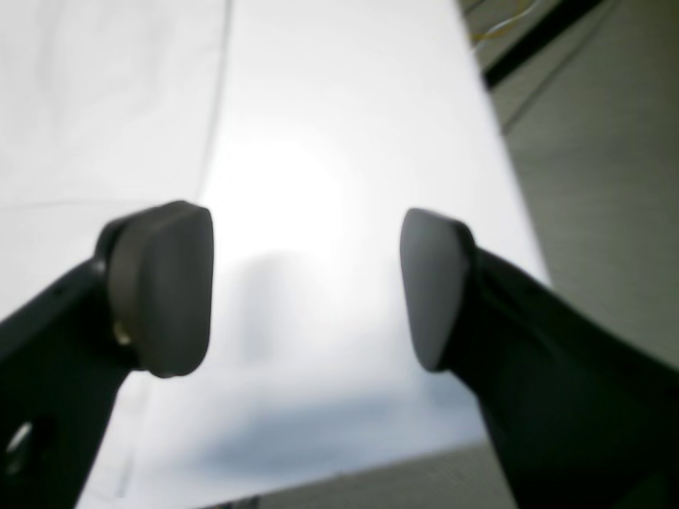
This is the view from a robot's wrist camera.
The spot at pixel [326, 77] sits 7.5 in from the camera.
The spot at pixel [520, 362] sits 2.7 in from the camera.
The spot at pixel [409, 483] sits 35.3 in from the camera.
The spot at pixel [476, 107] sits 7.6 in from the camera.
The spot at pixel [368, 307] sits 7.3 in from the camera.
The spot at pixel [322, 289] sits 7.3 in from the camera.
